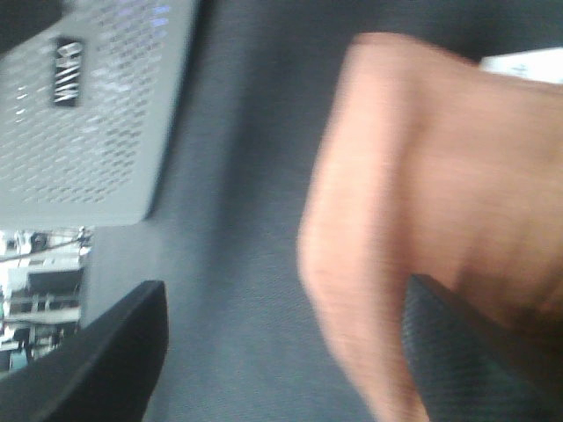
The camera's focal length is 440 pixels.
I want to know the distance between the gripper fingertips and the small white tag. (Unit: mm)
107
